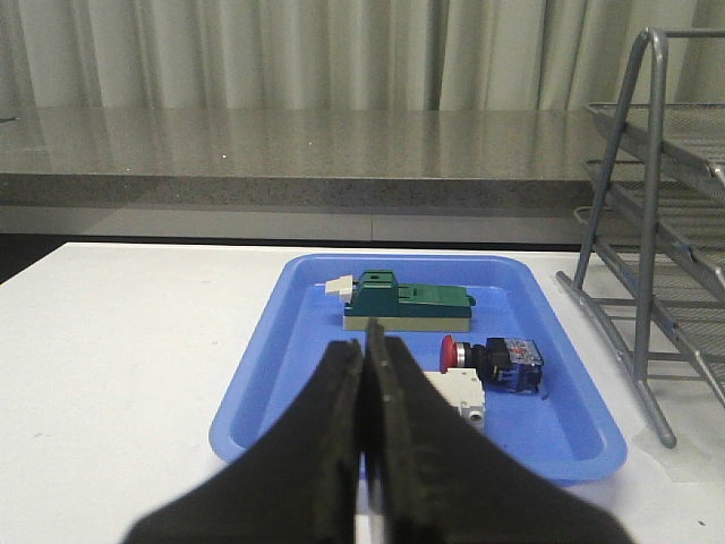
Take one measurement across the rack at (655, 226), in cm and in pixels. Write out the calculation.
Real size: about 27.3 cm
Opposite edges: (641, 33), (641, 398)
Size in pixels = 398 - 33 = 365 px
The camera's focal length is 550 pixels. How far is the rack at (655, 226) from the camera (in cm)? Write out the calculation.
Depth = focal length * real size / size in pixels = 550 * 27.3 / 365 = 41.1 cm
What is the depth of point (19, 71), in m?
1.193
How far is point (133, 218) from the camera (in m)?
0.740
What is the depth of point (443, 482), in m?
0.065
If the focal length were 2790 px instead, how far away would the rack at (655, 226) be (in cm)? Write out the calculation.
Depth = focal length * real size / size in pixels = 2790 * 27.3 / 365 = 208.7 cm
